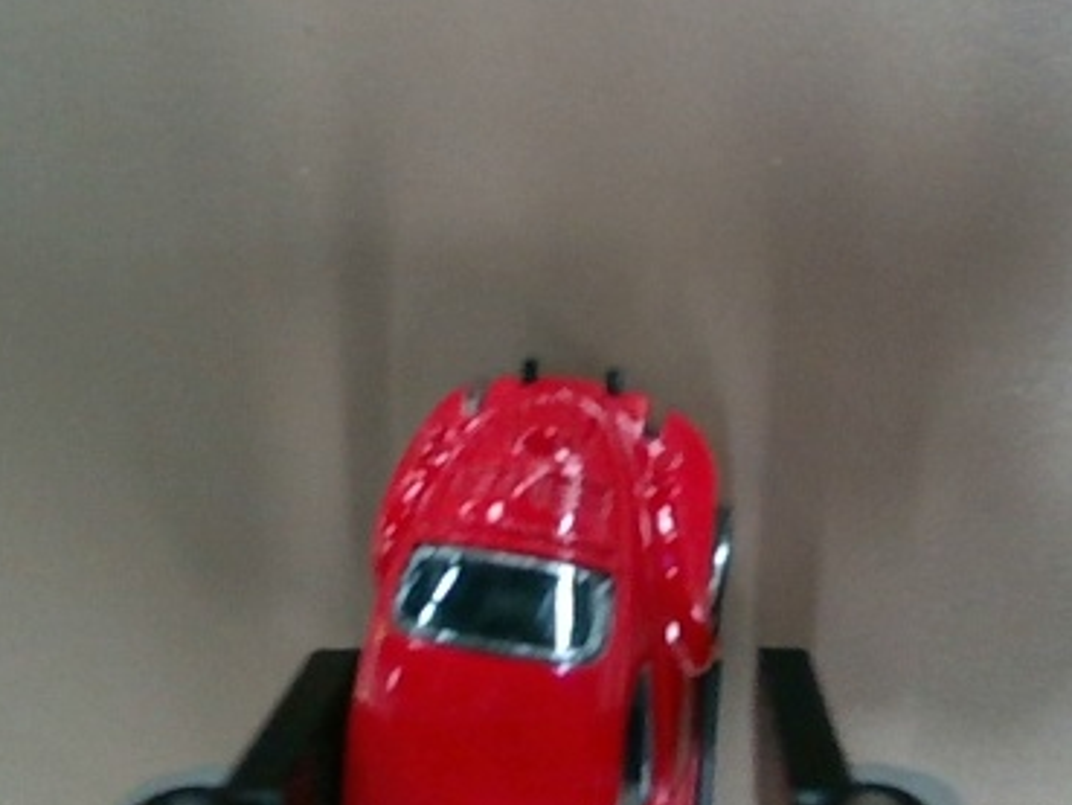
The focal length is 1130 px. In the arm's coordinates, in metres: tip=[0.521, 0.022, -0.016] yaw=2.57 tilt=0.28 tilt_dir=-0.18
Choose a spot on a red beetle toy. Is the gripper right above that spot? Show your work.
Red beetle toy: at (533, 646)
Going straight down, the gripper lands at: (557, 702)
Offset right in the image ≈ 0.008 m (measured parallel to the ground, though from here the point appears left of the landing spot)
Offset up in the image ≈ 0.028 m
Image right, in the arm's axes = (cos(yaw), sin(yaw)) = (cos(2.57), sin(2.57)) = (-0.841, 0.541)
Image up, in the arm's axes = (-sin(yaw), cos(yaw)) = (-0.541, -0.841)
Move = offset right * image right + offset up * image up = 0.008 * (-0.841, 0.541) + 0.028 * (-0.541, -0.841) = (-0.022, -0.019) m
Goal = tip + move = (0.521, 0.022) + (-0.022, -0.019) = (0.499, 0.003) m
Distance to move = sqrt((-0.022)^2 + (-0.019)^2) = 0.029 m
Lined up (within 0.02 m)? 0.029 >= 0.02, so no
